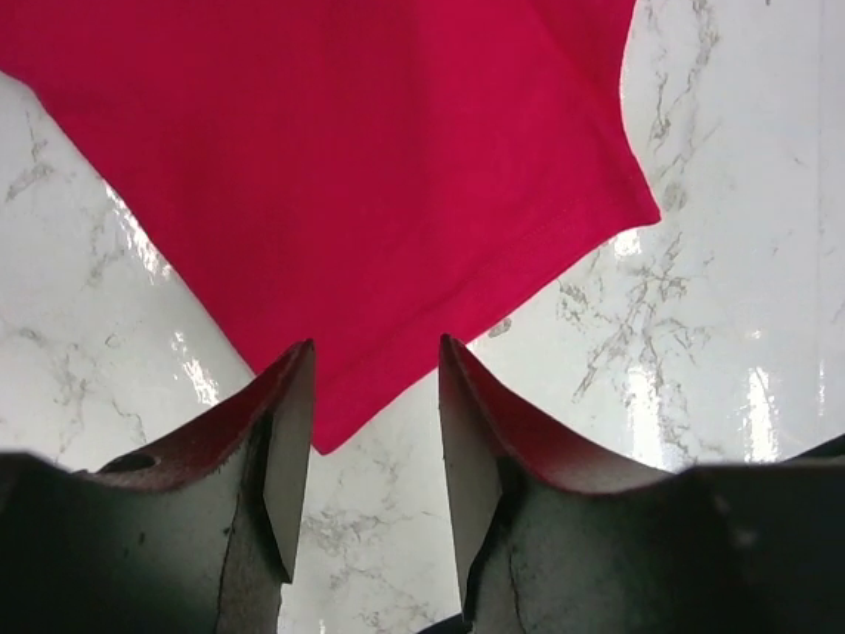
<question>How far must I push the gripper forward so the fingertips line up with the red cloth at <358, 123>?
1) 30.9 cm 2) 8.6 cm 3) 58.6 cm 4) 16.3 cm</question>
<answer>2)</answer>
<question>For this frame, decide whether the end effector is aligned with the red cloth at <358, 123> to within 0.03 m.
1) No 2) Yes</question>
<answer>2)</answer>
